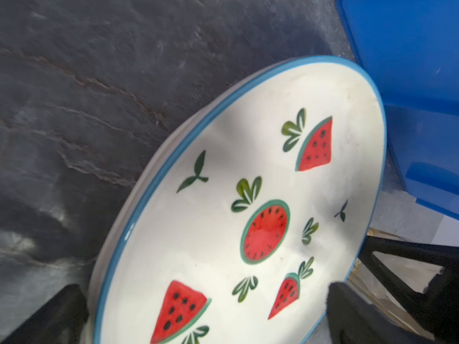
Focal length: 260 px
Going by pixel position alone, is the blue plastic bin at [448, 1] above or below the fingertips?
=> above
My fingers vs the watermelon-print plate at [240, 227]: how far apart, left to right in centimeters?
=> right by 2.5 centimetres
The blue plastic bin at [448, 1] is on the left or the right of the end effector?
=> right
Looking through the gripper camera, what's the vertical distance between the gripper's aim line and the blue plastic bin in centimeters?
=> up by 9.3 centimetres
